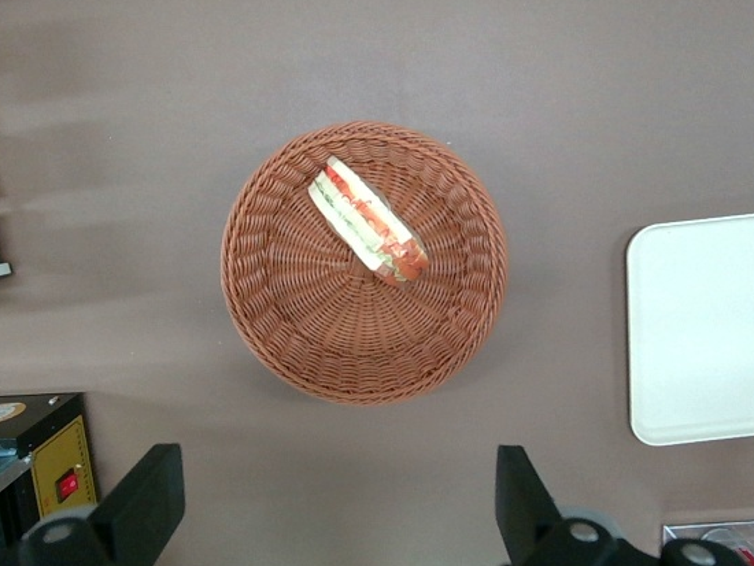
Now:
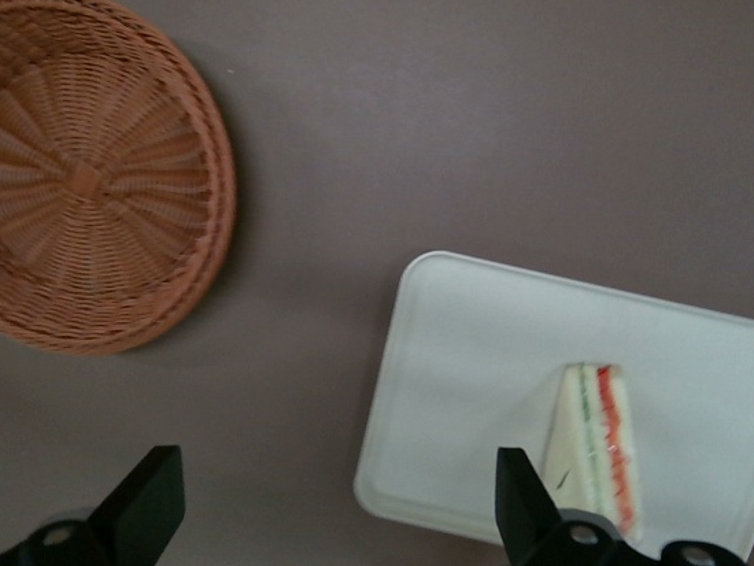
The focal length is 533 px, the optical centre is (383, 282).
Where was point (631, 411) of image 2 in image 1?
out of view
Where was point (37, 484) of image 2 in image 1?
[371, 518]
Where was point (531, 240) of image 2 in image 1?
[716, 193]
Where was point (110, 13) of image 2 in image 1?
[373, 130]
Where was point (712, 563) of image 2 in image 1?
on the gripper
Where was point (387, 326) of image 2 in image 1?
[622, 297]
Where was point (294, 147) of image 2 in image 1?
[514, 183]
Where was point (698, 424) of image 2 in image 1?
out of view
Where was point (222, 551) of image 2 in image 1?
hidden
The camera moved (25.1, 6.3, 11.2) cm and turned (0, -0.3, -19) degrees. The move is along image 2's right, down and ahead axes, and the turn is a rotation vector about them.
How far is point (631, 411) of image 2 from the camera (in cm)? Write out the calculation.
Match in image 1: out of view, so can't triangulate
Depth ≈ 48.7 cm
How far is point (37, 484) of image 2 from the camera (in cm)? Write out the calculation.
Match in image 1: (371, 518)
Lens distortion: small
Without the rotation = (371, 518) rotated by (0, 0.3, 19) degrees = (298, 502)
Disparity in x = 298 − 37 = 261 px
Pixels from centre = 298 − 383 = -85 px
Depth = (focal length × move right − pixels from centre × move ahead) ÷ disparity = (533 × 25.1 − (-85) × 11.2) ÷ 261 = (13378.3 − (-952)) ÷ 261 = 14330.3 ÷ 261 = 54.9 cm
